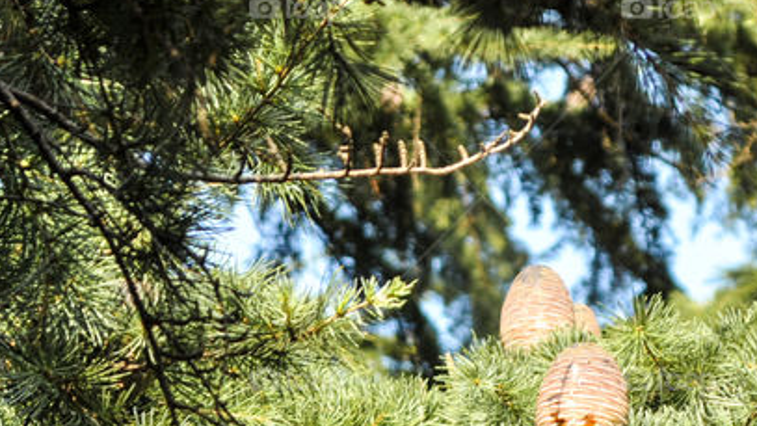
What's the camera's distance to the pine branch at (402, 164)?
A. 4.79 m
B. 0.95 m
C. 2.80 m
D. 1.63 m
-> D
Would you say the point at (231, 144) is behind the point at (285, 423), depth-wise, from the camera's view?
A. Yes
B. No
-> B
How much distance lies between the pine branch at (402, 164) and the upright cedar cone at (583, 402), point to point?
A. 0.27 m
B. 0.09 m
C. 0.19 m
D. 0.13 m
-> A
